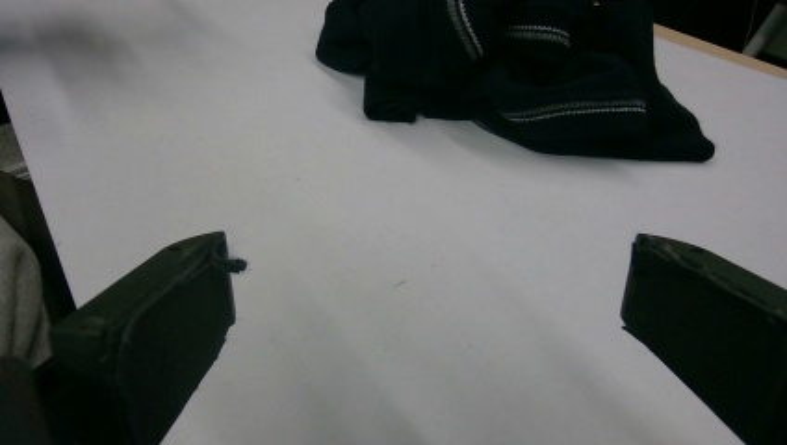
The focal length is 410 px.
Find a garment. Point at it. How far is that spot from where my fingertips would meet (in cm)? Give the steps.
Where the fingertips would meet: pixel (424, 245), depth ≈ 11.2 cm
Garment: pixel (518, 69), depth ≈ 24.4 cm
Forward = object depth - fingertip depth = 24.4 - 11.2 = 13.2 cm
Right of the fingertips ≈ 6.8 cm
Down from the fingertips ≈ -9.9 cm
Straight-line distance = √(forward² + right² + down²) = √(13.2² + 6.8² + (-9.9)²) = 17.8 cm
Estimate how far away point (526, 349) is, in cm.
16.8
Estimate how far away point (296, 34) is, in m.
0.36
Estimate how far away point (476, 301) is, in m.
0.18
